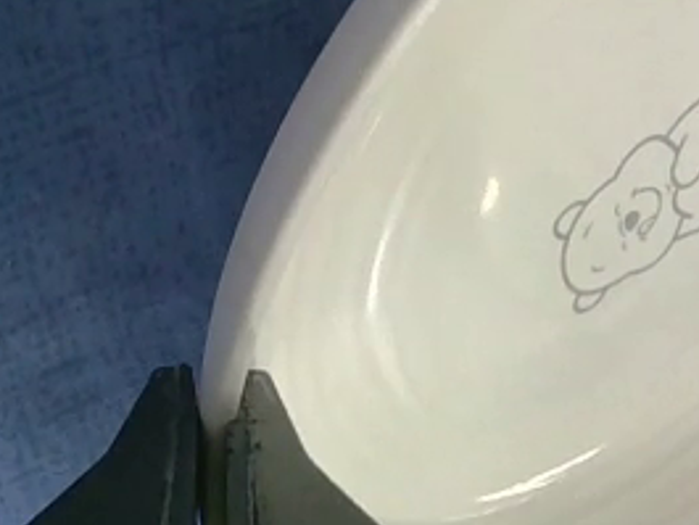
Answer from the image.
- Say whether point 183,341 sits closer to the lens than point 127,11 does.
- No
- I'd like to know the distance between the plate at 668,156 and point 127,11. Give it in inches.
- 3.7 inches
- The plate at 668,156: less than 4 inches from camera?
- No
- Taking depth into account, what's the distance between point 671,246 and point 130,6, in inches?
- 4.2 inches
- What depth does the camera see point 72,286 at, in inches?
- 7.3 inches
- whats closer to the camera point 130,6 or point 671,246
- Point 130,6
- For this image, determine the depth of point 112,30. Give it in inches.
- 6.7 inches
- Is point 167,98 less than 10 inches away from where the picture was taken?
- Yes
